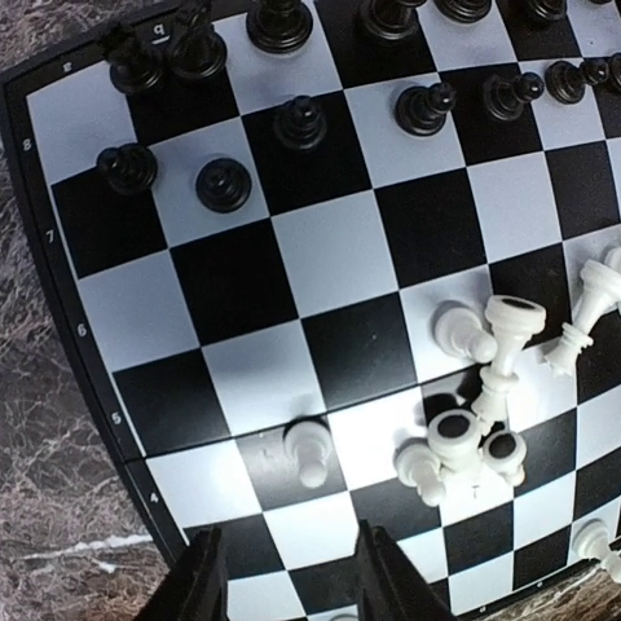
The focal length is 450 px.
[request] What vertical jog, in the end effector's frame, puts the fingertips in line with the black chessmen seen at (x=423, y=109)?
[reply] 9.4 cm up
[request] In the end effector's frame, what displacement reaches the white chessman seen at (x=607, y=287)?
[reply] 10.3 cm to the right, 4.6 cm up, 4.9 cm forward
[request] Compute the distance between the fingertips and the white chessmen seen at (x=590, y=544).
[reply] 16.1 cm
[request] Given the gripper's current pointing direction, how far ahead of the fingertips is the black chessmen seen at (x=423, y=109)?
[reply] 6.2 cm
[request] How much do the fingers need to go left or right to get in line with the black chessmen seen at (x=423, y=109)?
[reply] 3.7 cm to the right
